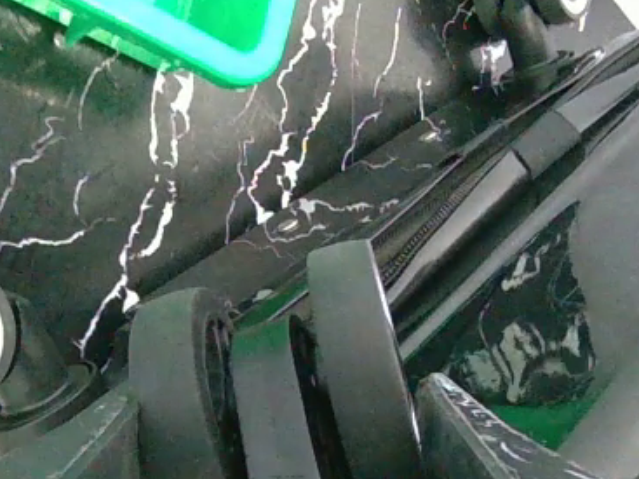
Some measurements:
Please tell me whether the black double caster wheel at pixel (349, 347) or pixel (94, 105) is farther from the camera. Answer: pixel (94, 105)
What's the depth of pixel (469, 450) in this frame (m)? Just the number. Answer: 0.099
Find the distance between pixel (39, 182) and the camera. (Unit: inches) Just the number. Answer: 10.4
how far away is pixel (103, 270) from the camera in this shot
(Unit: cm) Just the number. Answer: 28.0
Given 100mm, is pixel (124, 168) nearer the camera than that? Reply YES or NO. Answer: NO
